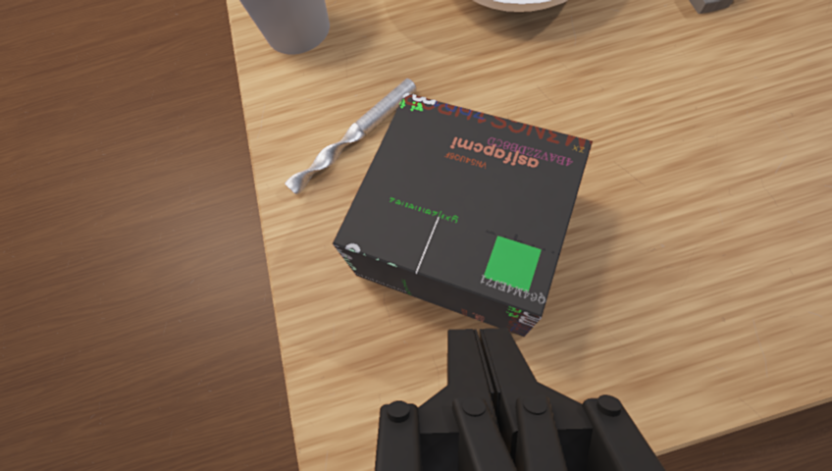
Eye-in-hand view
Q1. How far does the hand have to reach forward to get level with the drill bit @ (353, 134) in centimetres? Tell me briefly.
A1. Estimated 17.7 centimetres.

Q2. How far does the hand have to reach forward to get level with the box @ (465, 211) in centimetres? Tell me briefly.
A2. Estimated 8.6 centimetres.

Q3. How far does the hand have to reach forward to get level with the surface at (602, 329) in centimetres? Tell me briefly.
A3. Estimated 8.6 centimetres.

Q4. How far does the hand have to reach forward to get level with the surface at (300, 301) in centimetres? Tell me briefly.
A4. Estimated 11.3 centimetres.

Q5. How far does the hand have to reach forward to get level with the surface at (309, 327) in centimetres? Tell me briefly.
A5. Estimated 10.3 centimetres.

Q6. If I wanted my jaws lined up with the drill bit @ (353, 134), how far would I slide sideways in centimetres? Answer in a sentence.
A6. That's 5.1 centimetres left.

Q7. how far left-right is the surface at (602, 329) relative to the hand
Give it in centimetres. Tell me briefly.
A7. Roughly 8.1 centimetres right.

